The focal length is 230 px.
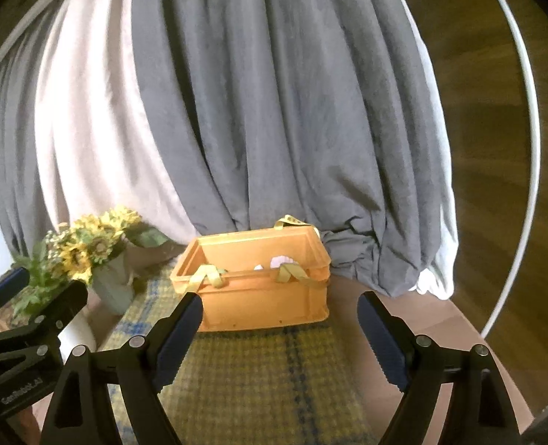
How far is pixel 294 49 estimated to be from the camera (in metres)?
0.416

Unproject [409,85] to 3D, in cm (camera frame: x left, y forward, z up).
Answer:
(-25.2, 31.6, 26.1)

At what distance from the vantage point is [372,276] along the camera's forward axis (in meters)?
0.529

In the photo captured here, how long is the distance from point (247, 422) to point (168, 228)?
524 mm

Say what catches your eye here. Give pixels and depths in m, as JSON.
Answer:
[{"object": "orange plastic crate", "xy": [260, 291], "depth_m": 0.395}]

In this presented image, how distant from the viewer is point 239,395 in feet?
0.921

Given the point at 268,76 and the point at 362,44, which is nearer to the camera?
the point at 362,44

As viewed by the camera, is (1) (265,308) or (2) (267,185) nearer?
(1) (265,308)

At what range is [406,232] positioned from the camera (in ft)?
1.328

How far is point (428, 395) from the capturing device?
4.0 centimetres

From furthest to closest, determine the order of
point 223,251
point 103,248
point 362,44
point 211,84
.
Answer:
point 223,251 → point 211,84 → point 103,248 → point 362,44

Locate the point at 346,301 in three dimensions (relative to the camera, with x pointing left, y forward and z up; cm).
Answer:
(-16.5, 48.0, -17.9)

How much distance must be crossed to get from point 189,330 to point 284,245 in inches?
18.22

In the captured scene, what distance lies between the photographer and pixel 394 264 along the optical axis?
466mm

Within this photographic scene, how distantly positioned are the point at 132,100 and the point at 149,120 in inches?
4.15

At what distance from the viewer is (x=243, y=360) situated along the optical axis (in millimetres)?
350

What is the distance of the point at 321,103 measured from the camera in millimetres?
416

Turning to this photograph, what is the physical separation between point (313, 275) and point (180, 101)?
456 millimetres
